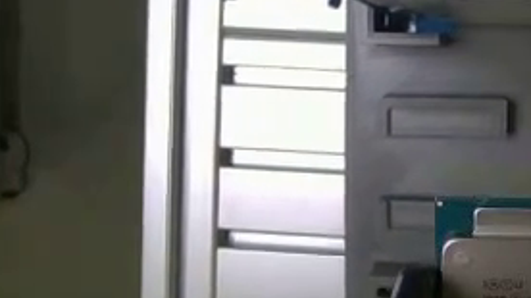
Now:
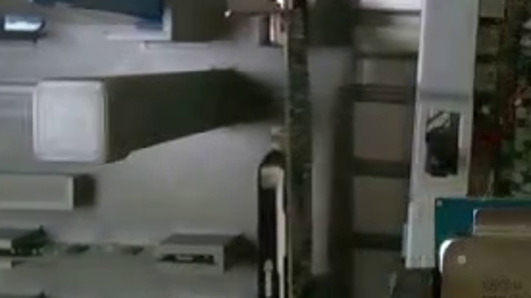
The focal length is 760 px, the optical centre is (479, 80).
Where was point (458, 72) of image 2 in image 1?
out of view
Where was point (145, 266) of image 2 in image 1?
out of view
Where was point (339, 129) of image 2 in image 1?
out of view
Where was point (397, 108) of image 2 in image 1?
out of view
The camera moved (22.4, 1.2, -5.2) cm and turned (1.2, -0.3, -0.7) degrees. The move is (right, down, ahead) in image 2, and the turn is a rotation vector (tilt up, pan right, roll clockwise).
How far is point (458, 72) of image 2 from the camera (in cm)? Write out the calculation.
Match in image 1: out of view, so can't triangulate
Estimated depth: about 22.6 cm
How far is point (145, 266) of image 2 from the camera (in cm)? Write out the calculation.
Match in image 1: out of view, so can't triangulate
Estimated depth: about 39.4 cm
